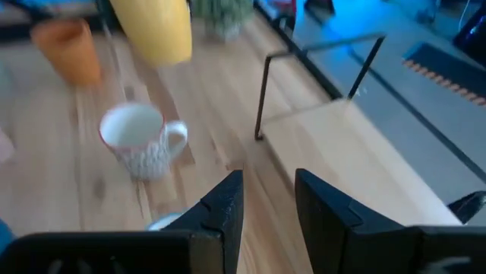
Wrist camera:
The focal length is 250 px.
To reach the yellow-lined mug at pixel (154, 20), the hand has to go left.
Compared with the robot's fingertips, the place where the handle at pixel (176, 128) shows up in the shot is higher.
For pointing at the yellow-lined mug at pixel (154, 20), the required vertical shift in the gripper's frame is up.
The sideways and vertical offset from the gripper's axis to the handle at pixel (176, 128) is 11.1 cm left and 5.4 cm down.
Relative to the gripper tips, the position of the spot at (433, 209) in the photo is lower.
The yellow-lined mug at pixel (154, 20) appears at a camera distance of 28.2 cm.
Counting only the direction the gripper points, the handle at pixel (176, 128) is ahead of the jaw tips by 23.2 cm.
